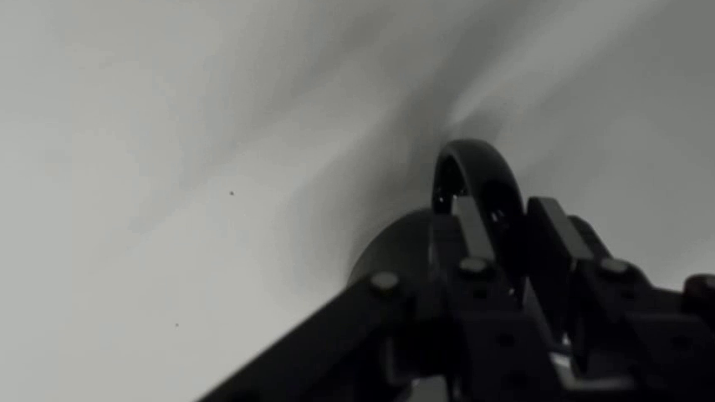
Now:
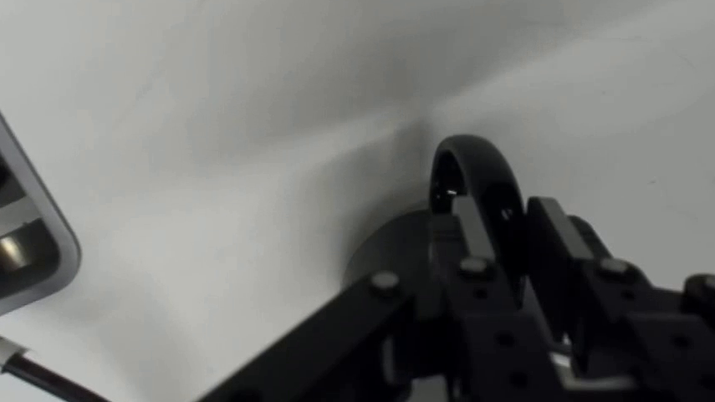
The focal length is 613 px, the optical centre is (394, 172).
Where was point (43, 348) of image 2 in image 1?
out of view
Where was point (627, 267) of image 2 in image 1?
on the gripper
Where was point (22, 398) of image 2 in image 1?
out of view
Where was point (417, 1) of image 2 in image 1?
out of view
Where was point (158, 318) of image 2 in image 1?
out of view
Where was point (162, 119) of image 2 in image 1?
out of view
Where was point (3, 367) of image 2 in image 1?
out of view
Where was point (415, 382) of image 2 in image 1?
on the gripper
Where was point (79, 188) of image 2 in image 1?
out of view
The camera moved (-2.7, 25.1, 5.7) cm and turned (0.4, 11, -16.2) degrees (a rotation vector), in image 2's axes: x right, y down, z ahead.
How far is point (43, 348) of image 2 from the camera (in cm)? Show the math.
Match in image 1: out of view, so can't triangulate
Estimated depth ~ 26.5 cm
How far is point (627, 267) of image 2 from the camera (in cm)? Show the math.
Match in image 1: it moves with the camera, so can't triangulate
Estimated depth ~ 13.0 cm
